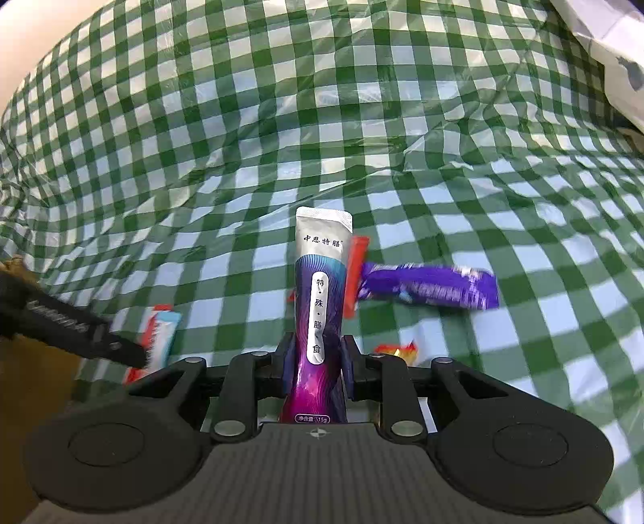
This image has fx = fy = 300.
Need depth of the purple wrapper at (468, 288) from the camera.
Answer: roughly 18 centimeters
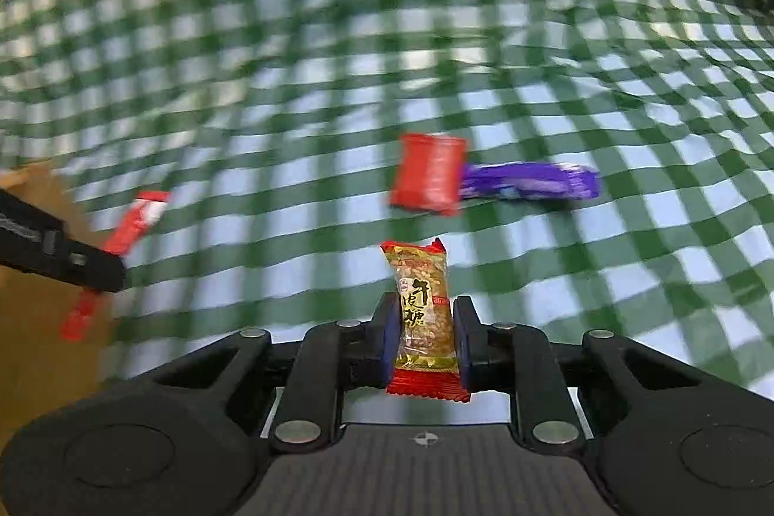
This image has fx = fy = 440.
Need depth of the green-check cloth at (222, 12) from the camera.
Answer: roughly 47 centimeters
